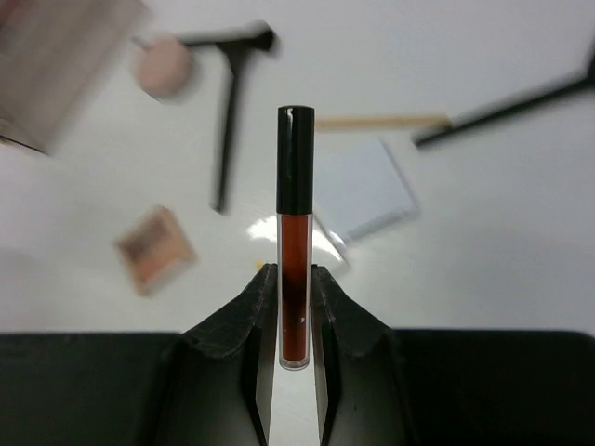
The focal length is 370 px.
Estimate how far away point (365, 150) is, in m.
0.32
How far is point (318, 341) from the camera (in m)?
0.10
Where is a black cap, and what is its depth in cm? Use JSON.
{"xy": [296, 118], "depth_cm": 13.4}
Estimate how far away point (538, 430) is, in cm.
2.8
